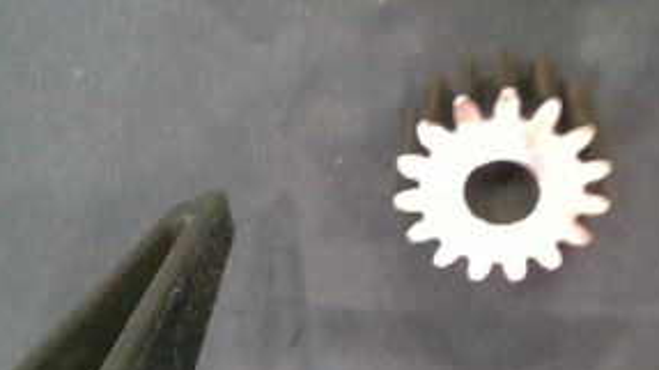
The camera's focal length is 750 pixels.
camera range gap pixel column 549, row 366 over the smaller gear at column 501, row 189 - 4.0 cm.
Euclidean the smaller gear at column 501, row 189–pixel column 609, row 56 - 3.5 cm.
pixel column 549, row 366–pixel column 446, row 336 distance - 2.9 cm.
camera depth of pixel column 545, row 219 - 14.5 cm.
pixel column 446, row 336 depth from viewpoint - 19.0 cm.
